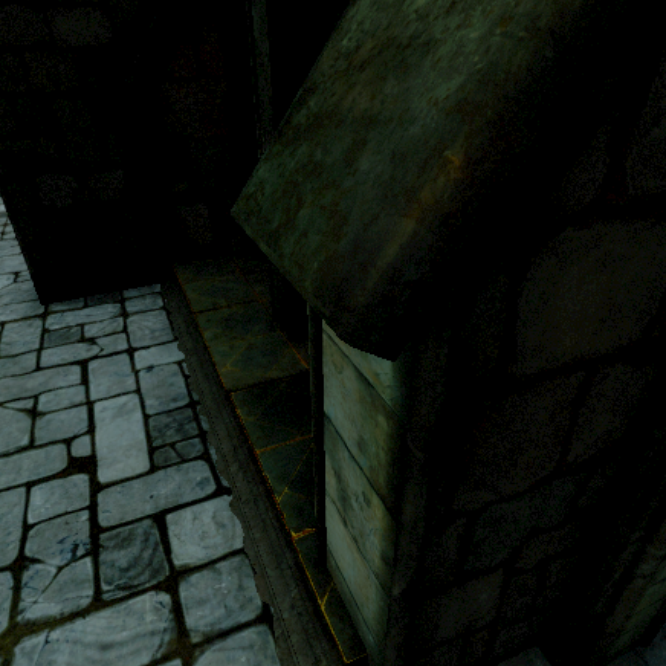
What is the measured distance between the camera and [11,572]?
313 cm

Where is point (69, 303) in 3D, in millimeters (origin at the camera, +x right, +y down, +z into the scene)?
(-3559, -393, 6447)

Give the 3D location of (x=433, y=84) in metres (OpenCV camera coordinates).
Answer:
(0.21, -0.53, 1.08)

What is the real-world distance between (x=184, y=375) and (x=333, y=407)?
330 cm

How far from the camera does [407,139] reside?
1.08m

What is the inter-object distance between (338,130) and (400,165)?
0.35 meters

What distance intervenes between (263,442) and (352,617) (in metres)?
1.49

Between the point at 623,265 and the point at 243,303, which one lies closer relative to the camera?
the point at 623,265

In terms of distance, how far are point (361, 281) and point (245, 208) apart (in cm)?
77

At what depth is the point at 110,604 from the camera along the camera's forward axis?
2.95 metres

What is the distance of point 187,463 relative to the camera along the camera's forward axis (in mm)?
3958

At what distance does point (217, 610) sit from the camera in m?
2.92

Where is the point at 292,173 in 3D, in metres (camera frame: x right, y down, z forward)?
(-0.12, -0.47, 1.46)

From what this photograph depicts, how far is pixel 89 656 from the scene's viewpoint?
8.80 feet

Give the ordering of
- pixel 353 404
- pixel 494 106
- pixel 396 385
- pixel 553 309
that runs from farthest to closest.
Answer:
pixel 353 404
pixel 396 385
pixel 553 309
pixel 494 106

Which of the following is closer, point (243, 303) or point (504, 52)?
point (504, 52)

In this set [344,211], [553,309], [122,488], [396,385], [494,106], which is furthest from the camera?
[122,488]

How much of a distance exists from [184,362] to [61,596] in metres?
2.61

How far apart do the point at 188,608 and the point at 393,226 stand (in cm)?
289

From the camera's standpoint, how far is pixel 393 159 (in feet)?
3.60

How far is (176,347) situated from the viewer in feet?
18.0

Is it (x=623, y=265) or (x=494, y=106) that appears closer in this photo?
(x=494, y=106)

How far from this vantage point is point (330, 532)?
2.63 metres
